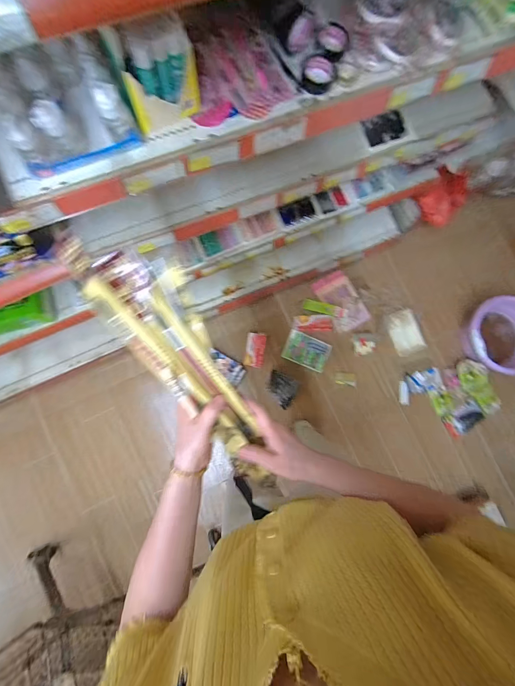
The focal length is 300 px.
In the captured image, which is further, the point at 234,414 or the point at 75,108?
the point at 75,108

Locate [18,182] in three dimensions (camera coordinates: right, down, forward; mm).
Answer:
(-388, -256, 499)

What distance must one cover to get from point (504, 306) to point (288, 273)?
105.4 cm

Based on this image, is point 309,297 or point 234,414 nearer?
point 234,414

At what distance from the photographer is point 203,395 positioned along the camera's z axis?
392mm

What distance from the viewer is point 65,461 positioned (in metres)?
1.30

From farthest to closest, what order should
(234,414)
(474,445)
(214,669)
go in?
(474,445), (234,414), (214,669)

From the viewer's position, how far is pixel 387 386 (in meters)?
1.44

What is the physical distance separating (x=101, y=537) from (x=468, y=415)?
177.4 centimetres

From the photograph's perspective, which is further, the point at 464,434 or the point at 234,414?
the point at 464,434

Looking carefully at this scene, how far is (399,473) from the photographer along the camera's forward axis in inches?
55.23

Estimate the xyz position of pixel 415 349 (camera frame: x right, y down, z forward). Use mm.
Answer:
(753, 42, 1422)

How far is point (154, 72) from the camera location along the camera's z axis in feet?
1.61

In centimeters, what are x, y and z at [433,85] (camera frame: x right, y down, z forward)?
(36.0, -52.3, 65.4)

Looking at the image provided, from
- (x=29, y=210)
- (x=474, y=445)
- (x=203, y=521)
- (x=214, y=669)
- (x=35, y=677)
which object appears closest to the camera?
(x=214, y=669)

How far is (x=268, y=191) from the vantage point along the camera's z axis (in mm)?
802

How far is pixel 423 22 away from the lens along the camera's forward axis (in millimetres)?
598

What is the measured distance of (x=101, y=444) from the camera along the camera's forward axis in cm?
133.8

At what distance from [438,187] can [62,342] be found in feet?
5.30

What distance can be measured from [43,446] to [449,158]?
6.464 ft

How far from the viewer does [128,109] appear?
1.629 ft

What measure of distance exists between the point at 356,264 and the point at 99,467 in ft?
5.24

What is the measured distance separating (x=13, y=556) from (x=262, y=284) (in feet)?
5.40
